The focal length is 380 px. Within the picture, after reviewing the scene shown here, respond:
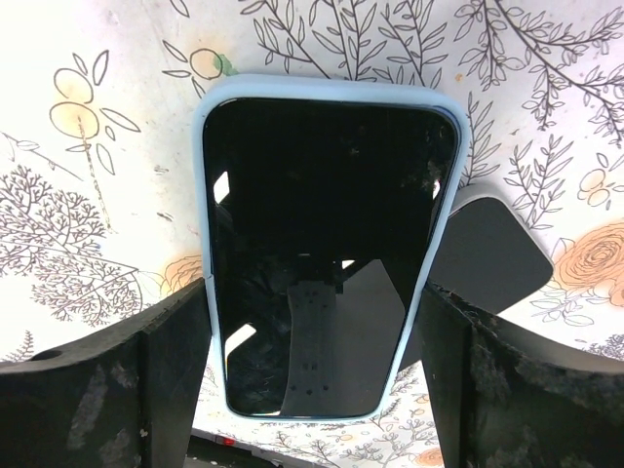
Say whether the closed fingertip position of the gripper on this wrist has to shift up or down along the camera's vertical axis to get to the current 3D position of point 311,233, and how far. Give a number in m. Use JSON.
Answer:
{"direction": "up", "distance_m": 0.021}

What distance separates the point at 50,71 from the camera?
0.10 m

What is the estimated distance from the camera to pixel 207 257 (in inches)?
4.81

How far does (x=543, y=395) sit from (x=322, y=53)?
3.69 inches

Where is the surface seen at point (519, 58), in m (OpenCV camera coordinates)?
(0.059, -0.052, 0.110)

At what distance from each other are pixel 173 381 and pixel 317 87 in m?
0.09

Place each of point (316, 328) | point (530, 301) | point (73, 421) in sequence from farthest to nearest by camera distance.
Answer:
point (530, 301), point (316, 328), point (73, 421)

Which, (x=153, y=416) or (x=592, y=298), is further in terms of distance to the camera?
(x=592, y=298)

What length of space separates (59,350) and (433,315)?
0.325 feet

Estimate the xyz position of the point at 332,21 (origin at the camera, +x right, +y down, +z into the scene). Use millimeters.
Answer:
(4, -56, 99)

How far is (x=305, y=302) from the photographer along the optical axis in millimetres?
135

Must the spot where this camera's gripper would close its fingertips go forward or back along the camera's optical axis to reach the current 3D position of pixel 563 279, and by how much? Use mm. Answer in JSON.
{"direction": "forward", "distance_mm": 28}

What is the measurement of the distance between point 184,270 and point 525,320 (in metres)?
0.17

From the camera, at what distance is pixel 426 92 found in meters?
0.10

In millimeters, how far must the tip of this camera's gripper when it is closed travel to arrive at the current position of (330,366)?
34

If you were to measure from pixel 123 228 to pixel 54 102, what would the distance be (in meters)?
0.04

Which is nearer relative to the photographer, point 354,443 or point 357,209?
point 357,209

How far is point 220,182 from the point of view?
10.7cm

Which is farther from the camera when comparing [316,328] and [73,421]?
[316,328]

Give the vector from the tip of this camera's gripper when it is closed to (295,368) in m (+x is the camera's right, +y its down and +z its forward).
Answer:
(-0.006, 0.034, 0.006)

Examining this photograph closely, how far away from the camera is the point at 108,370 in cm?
7.2

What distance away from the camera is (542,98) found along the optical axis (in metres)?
0.12

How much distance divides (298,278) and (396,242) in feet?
0.11

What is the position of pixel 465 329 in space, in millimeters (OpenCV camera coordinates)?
(37, 22, 93)

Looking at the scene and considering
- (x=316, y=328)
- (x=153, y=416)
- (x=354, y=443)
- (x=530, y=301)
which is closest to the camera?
(x=153, y=416)

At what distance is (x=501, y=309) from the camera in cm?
17.5

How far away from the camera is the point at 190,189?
12.6cm
